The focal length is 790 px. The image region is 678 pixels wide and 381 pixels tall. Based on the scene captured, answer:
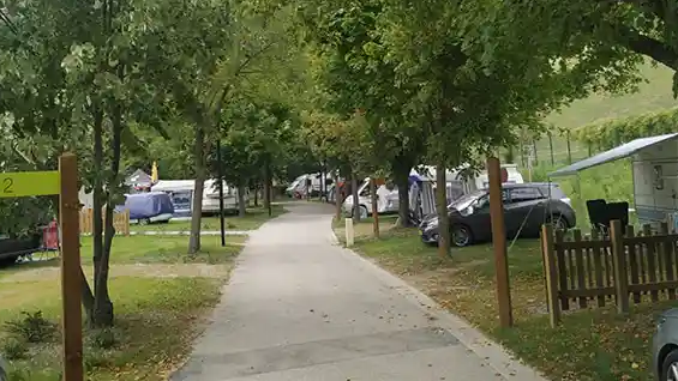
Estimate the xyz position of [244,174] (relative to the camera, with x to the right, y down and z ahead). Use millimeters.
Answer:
(-5310, -908, 44649)

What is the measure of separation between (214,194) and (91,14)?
36.4 meters

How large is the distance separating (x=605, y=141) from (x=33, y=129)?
38.7 metres

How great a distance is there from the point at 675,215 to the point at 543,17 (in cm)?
1101

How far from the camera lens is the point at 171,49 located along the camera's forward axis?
30.4 feet

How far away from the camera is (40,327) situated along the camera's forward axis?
9.81 metres

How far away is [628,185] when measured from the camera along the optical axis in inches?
1239

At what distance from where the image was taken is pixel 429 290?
13721mm

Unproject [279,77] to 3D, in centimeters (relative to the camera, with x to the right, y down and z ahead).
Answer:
(-171, -323, 2265)

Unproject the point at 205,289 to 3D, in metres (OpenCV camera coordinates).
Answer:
(-2.46, 1.83, 14.72)

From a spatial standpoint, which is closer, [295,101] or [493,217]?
[493,217]

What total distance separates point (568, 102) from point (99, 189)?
51.7 ft

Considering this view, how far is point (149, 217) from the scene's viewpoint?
4281 centimetres

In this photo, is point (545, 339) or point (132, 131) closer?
point (545, 339)

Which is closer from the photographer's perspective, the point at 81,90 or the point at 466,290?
the point at 81,90

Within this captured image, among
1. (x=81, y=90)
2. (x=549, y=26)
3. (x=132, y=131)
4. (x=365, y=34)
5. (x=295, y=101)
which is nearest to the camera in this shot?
(x=549, y=26)

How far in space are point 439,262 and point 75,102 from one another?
1051cm

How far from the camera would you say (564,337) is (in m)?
8.62

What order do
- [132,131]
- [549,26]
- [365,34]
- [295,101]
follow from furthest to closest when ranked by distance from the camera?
[295,101]
[365,34]
[132,131]
[549,26]

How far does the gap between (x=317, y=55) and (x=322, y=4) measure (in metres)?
6.25

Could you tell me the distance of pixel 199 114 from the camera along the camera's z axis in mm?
18037

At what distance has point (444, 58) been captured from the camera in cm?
1568

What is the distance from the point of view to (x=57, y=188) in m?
6.86
